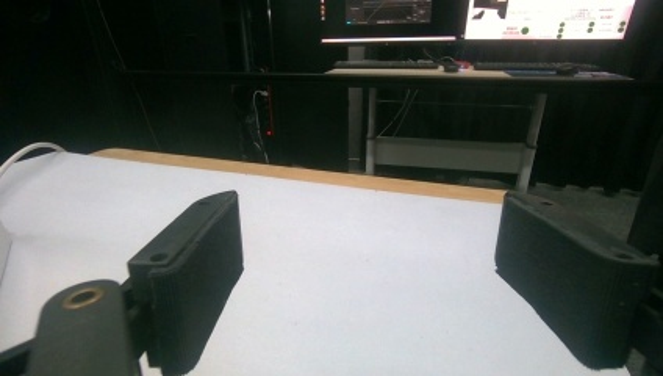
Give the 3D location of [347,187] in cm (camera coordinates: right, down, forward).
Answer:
(2.4, 0.0, 48.6)

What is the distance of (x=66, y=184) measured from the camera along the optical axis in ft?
1.591

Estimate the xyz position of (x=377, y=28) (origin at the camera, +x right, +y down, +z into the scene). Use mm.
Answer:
(220, -749, 1602)

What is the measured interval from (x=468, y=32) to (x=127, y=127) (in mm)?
1550

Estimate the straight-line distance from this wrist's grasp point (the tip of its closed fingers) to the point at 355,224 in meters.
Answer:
0.271

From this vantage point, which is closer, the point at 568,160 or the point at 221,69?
the point at 221,69

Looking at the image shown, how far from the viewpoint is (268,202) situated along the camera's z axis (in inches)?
17.12

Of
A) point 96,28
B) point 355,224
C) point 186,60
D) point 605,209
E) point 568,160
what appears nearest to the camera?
point 355,224

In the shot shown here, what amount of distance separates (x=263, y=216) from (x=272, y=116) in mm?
1959

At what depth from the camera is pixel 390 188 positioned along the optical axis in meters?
0.522

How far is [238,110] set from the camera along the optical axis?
196.8cm

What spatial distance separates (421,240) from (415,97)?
2.007m

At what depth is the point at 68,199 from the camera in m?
0.436

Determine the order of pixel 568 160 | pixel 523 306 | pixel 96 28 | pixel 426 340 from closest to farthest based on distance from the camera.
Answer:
pixel 426 340 < pixel 523 306 < pixel 96 28 < pixel 568 160

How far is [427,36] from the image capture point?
157.9 cm

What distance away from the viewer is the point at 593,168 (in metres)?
2.165

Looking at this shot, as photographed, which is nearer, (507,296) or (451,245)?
(507,296)

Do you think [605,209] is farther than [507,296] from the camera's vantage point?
Yes

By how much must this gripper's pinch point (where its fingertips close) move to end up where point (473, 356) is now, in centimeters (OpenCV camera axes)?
(8.3, 10.3, 10.7)

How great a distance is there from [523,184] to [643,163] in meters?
1.005

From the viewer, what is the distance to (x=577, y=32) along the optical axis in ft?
4.586

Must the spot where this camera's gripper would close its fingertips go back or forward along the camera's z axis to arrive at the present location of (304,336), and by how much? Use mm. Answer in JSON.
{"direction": "forward", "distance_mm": 122}

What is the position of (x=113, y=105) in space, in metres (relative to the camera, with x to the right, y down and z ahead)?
(-0.876, -0.329, 1.358)

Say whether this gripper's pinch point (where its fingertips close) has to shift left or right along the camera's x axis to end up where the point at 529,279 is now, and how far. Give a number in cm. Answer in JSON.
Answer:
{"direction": "right", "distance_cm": 4.2}

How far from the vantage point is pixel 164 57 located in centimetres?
137.3

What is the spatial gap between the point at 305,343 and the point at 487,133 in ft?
7.210

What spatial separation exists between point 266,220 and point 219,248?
31.2cm
